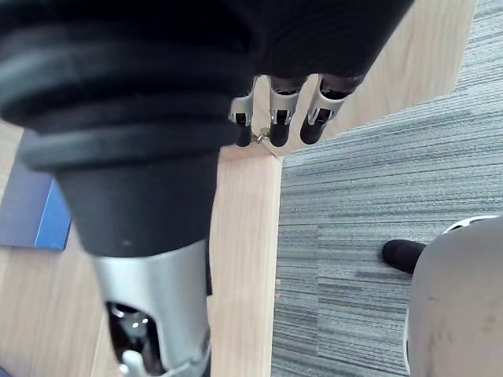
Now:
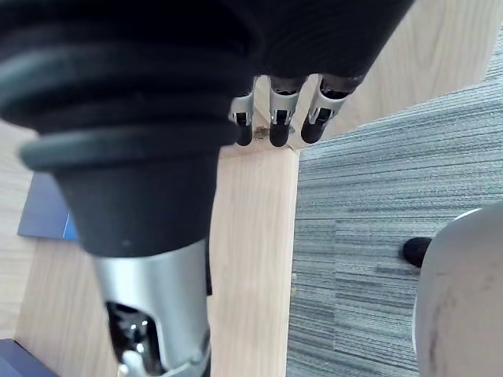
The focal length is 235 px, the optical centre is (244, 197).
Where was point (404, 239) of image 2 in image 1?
[382, 244]
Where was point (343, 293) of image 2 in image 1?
[326, 298]
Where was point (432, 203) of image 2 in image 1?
[408, 208]
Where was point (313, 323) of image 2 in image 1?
[296, 329]
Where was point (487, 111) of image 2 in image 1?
[458, 120]
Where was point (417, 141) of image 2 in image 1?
[393, 149]
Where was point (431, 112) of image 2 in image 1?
[405, 121]
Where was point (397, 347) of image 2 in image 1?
[378, 350]
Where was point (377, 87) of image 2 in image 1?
[353, 97]
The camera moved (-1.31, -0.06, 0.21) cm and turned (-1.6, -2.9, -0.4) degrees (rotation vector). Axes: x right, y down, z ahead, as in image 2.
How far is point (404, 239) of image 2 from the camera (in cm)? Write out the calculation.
In image 1: (382, 244)
Lens distortion: small
Without the rotation = (382, 244) rotated by (1.6, 2.9, 0.4) degrees = (397, 240)
Disparity in x = 397 − 404 = -7 px, too small to triangulate
Depth by eye ≈ 52.3 cm
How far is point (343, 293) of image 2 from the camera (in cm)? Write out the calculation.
In image 1: (326, 298)
Lens distortion: small
Without the rotation = (326, 298) rotated by (1.6, 2.9, 0.4) degrees = (338, 293)
Disparity in x = 338 − 343 = -5 px, too small to triangulate
Depth by eye ≈ 56.0 cm
